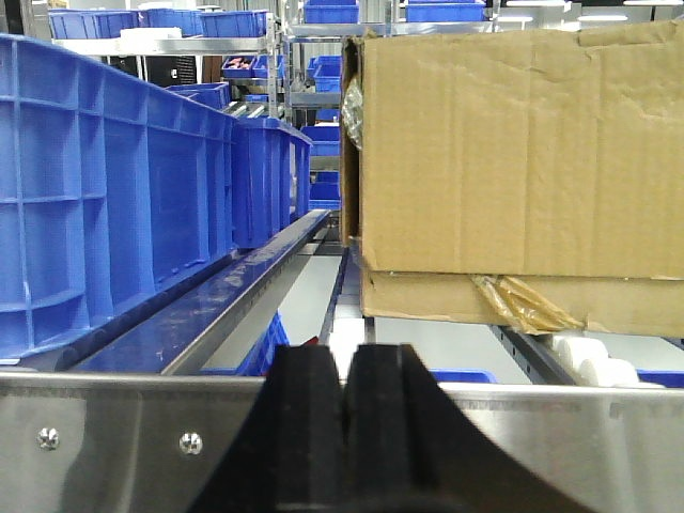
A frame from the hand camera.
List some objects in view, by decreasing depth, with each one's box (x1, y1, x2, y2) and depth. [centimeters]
blue plastic crate: [233, 118, 311, 248], 69.1 cm
blue plastic crate: [0, 34, 233, 358], 34.2 cm
brown cardboard box: [342, 21, 684, 337], 33.3 cm
white roller: [558, 337, 608, 372], 32.4 cm
white roller: [579, 357, 639, 387], 29.1 cm

